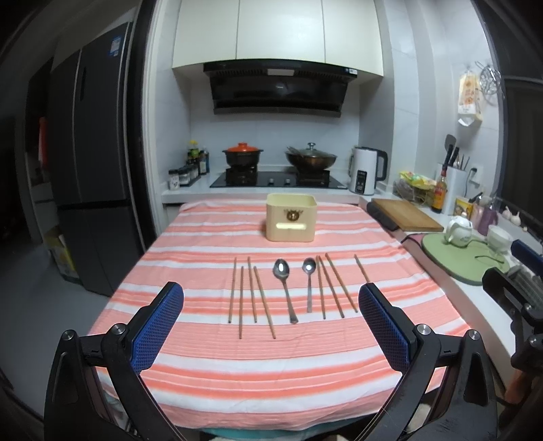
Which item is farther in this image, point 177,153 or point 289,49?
point 177,153

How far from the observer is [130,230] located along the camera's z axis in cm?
99.2

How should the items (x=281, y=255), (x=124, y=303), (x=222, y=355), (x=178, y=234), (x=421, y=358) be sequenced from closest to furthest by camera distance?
(x=421, y=358), (x=222, y=355), (x=124, y=303), (x=281, y=255), (x=178, y=234)

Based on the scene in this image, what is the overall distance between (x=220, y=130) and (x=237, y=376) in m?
1.49

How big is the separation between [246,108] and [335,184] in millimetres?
826

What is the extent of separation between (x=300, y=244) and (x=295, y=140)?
1035 millimetres

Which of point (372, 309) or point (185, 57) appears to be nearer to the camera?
point (372, 309)

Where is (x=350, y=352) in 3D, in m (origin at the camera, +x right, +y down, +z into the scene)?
(0.147, 0.231, 0.308)

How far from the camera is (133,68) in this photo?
631mm

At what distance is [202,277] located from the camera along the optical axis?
0.51 meters

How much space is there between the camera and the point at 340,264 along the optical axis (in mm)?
571

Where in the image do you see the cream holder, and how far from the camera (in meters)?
(291, 222), 0.657 meters

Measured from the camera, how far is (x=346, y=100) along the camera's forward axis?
4.291ft

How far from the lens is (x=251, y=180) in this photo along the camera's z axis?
1.19 meters

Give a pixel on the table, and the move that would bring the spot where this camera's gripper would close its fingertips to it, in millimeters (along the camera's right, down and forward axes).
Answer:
(210, 379), offset (-94, 215, 129)

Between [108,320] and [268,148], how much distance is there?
1.42m

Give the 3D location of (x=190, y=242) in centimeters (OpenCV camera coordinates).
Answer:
(-26.4, 6.0, 66.3)

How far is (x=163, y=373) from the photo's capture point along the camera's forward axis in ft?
0.83

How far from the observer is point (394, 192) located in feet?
3.52
